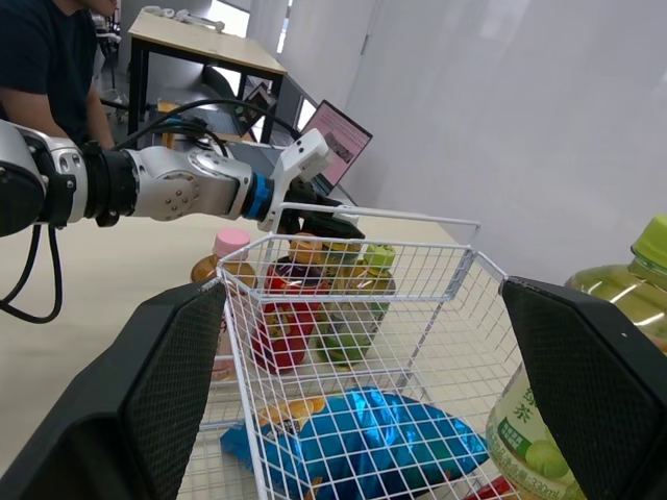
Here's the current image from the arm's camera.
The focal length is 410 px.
Please tell me the depth of the person near <43, 63> as seen from the camera. Use cm. Answer: approximately 89.4 centimeters
Depth of the point at <179, 309> from the viewer in cm? Answer: approximately 7.4 centimeters
Please tell me the depth of the point at <630, 270> as seen from the camera. Use cm. Answer: approximately 18.1 centimeters
How far into the scene is the point at <490, 434>, counting from the camera in cm? Answer: approximately 23.6 centimeters
So how far away from us is the point at <79, 171> in this picture in cm? Answer: approximately 29.9 centimeters
Is the point at <176, 159> further back in the scene than the point at <2, 159>? Reply YES or NO. Answer: YES
